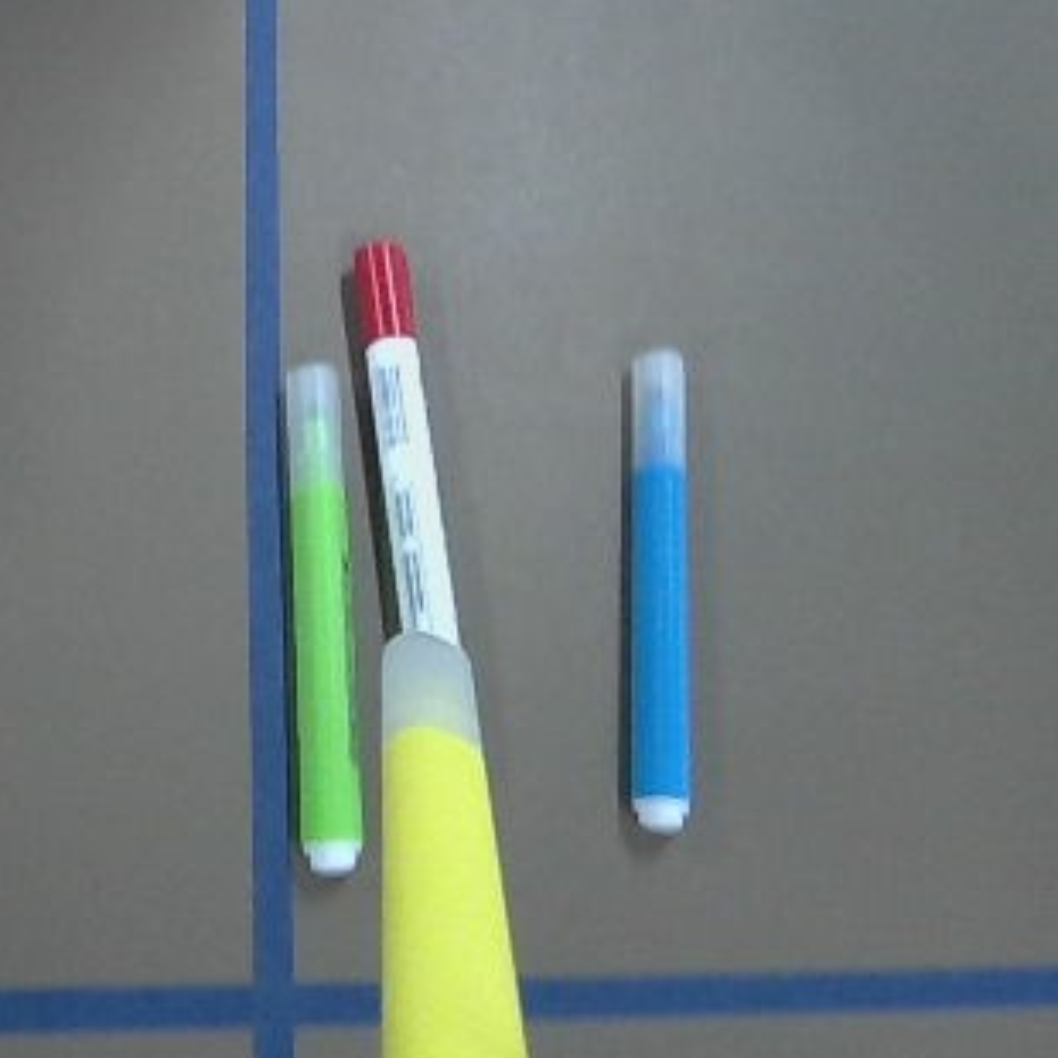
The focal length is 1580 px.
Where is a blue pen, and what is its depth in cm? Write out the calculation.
Position in the image: (660, 373)
Edge pixels: (654, 349), (663, 834)
Size in pixels = sqrt((663 - 654)**2 + (834 - 349)**2) = 485 px
Physical size ~ 14.0 cm
Distance from the camera = focal length * physical size / size in pixels = 1580 * 14.0 / 485 = 45.6 cm
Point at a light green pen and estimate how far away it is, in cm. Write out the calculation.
Position in the image: (332, 824)
Edge pixels: (314, 363), (331, 875)
Size in pixels = sqrt((331 - 314)**2 + (875 - 363)**2) = 512 px
Physical size ~ 14.0 cm
Distance from the camera = focal length * physical size / size in pixels = 1580 * 14.0 / 512 = 43.2 cm
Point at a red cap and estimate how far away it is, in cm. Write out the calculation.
Position in the image: (387, 271)
Edge pixels: (380, 242), (389, 334)
Size in pixels = sqrt((389 - 380)**2 + (334 - 242)**2) = 92 px
Physical size ~ 2.8 cm
Distance from the camera = focal length * physical size / size in pixels = 1580 * 2.8 / 92 = 48.1 cm
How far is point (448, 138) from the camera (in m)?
0.499
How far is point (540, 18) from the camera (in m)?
0.522
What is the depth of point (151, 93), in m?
0.485
